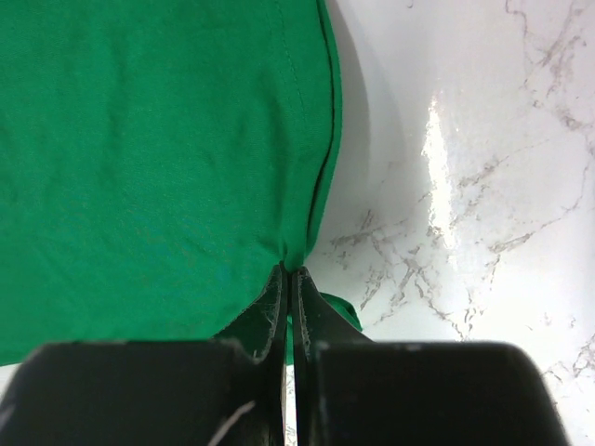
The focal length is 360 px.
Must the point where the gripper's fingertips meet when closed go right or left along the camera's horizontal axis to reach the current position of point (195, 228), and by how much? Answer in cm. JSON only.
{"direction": "left", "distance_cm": 4.8}

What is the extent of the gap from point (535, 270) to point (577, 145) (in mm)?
54

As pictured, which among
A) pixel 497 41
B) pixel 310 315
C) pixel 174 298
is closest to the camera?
pixel 310 315

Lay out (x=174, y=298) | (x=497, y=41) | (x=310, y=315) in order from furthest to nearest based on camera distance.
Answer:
(x=174, y=298) > (x=497, y=41) > (x=310, y=315)

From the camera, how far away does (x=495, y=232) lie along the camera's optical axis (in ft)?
0.49

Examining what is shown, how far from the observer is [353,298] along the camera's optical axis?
0.18 metres

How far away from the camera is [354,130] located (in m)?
0.15

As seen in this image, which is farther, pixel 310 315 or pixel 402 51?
pixel 402 51

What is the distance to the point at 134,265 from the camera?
19.9cm

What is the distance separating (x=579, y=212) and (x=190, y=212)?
6.56 inches

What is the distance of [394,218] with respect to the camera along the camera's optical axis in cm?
15.8

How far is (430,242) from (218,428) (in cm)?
14.4

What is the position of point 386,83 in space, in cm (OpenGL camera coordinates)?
(3.4, 5.3, -13.6)

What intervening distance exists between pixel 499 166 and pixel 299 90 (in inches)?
3.27

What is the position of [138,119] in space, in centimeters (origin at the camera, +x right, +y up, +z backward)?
(-7.1, 4.7, -16.4)

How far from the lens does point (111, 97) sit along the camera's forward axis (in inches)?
6.35

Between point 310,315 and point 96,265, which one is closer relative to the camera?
point 310,315

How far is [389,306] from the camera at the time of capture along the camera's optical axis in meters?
0.18

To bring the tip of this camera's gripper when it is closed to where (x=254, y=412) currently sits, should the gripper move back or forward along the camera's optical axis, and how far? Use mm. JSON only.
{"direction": "back", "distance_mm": 98}

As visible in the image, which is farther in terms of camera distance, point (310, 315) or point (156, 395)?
point (310, 315)

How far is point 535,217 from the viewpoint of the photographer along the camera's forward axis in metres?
0.14

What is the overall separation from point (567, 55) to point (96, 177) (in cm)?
20.3

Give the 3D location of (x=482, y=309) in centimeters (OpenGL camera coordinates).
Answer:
(8.7, -4.0, -16.7)

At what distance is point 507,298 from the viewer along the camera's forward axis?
0.532ft

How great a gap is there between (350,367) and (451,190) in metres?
0.13

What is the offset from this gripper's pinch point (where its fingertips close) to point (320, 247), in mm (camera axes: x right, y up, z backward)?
(13, 9, -23)

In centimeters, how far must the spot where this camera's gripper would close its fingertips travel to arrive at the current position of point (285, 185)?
4.0
